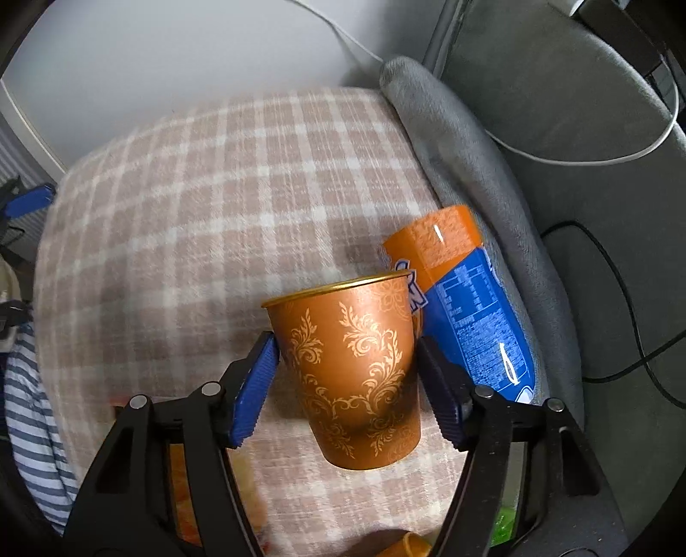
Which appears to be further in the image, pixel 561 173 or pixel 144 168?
pixel 144 168

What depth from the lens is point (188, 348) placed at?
0.139m

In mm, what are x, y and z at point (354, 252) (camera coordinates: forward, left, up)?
(174, -7, 12)

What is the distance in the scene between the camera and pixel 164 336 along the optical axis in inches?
5.42

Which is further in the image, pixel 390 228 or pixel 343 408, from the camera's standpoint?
pixel 390 228

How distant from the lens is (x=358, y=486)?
125 mm

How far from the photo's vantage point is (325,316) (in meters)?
0.092

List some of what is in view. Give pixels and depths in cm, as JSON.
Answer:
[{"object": "grey rolled towel", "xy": [450, 150], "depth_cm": 17.3}, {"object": "copper-orange cup", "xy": [350, 364], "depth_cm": 9.1}]

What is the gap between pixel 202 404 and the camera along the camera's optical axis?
6.6 cm

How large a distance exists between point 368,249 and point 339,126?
12.3 cm

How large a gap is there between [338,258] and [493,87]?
204mm

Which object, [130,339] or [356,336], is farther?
[130,339]

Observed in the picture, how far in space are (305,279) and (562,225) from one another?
0.601 ft

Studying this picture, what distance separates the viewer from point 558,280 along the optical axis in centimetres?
13.3

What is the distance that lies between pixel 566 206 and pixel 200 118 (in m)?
0.324

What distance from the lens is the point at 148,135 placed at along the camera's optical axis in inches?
7.45

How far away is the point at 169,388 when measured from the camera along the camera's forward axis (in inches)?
5.02

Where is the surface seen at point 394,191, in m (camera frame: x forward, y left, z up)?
(0.194, -0.038, 0.061)
